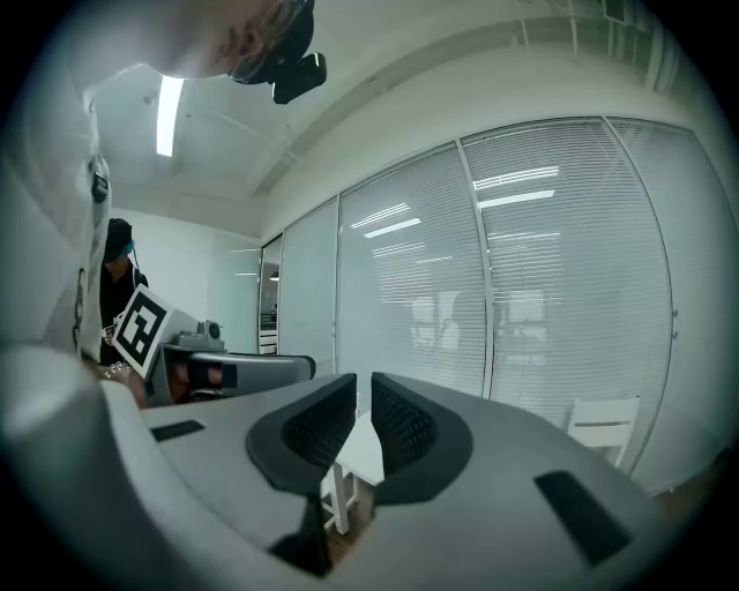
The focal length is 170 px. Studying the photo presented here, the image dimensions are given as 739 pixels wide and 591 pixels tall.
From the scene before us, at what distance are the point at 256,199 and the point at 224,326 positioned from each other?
239.2 centimetres

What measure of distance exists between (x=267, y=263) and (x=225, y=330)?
1278 millimetres

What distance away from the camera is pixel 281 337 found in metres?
1.956

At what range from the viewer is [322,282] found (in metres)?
1.553

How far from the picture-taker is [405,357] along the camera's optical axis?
1.019m

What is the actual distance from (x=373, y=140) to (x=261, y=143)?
6.210 feet

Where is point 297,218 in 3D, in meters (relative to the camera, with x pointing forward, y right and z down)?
(1.983, -0.907, -0.919)

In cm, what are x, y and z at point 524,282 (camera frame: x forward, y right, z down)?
(67.5, 74.0, -4.9)

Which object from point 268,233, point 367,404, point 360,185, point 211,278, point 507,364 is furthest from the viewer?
point 268,233

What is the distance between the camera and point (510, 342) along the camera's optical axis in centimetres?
68.8

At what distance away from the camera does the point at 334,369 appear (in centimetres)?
135.1

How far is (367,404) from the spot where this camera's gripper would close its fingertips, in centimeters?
127.5

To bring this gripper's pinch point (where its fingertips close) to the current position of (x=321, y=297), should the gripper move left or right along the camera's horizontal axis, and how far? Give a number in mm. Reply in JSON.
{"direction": "left", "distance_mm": 434}

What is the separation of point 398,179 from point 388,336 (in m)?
1.137

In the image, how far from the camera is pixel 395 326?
108.5 cm

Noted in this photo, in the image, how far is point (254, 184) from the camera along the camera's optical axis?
8.100ft

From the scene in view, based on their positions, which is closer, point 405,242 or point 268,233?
point 405,242

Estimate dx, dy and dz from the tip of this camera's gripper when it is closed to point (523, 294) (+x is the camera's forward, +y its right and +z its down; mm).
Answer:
(568, 737, -42)

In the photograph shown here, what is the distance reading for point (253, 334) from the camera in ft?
8.381

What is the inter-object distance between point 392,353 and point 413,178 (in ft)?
3.991

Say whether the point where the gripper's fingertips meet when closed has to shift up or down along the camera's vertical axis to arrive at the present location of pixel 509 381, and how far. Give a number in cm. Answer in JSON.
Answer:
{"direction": "down", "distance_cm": 38.0}

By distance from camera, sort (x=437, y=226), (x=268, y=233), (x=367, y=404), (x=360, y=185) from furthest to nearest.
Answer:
(x=268, y=233), (x=360, y=185), (x=367, y=404), (x=437, y=226)

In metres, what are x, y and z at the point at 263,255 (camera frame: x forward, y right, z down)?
(2.801, -1.901, -0.659)

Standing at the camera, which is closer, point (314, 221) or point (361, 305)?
point (361, 305)

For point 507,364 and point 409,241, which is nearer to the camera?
point 507,364

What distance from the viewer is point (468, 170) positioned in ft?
2.795

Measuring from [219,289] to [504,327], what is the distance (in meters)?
3.348
